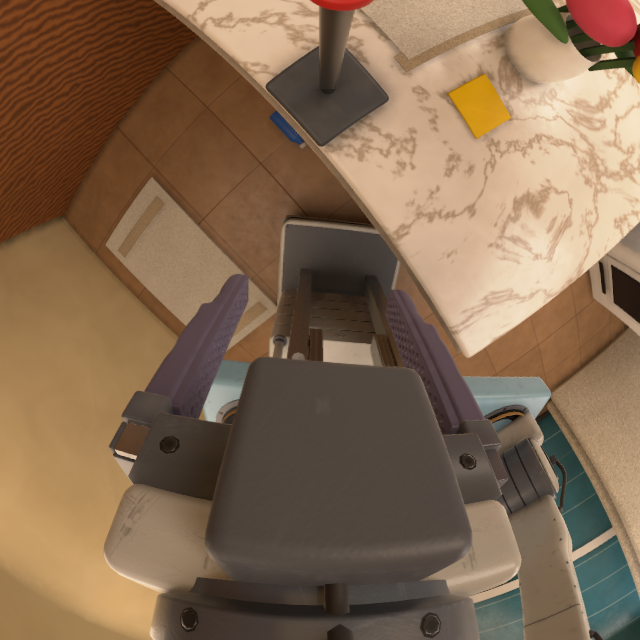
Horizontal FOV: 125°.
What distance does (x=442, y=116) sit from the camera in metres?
0.439

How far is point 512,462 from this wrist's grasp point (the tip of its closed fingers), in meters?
0.358

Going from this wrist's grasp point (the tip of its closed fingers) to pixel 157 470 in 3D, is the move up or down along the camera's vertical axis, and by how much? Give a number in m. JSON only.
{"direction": "down", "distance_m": 0.045}

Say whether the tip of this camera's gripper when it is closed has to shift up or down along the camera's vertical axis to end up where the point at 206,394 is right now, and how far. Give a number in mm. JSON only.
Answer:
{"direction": "down", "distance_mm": 42}

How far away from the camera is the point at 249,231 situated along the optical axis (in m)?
1.448

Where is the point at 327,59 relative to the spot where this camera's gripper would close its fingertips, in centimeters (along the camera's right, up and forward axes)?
(0.9, 26.7, 6.3)

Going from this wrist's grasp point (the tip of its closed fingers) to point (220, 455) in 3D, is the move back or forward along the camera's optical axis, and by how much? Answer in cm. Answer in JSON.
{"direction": "back", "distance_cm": 11.4}

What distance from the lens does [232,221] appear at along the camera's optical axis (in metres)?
1.418

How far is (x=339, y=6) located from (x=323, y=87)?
11.78 inches

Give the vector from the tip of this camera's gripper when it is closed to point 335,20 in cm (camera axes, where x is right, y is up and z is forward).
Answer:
(1.2, 21.3, -2.8)

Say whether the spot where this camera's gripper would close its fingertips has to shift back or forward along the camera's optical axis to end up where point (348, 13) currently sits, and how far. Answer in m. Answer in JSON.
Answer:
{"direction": "back", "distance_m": 0.038}

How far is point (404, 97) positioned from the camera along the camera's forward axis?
0.425 m

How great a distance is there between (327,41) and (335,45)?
0.034 ft

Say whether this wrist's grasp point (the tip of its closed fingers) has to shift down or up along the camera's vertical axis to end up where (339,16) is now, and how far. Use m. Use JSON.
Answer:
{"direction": "up", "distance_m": 0.208}

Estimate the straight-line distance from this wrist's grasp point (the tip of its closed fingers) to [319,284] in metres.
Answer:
1.207

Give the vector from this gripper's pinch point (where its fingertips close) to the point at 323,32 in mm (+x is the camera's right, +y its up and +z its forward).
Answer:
(4, 234, 0)

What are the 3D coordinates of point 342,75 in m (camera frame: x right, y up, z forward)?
(0.038, 0.416, 0.379)

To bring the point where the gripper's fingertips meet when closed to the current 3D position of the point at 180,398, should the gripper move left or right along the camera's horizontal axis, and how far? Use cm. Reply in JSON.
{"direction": "left", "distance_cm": 4.1}

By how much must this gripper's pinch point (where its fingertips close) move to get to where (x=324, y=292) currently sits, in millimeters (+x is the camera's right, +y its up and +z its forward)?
(22, 115, 1219)
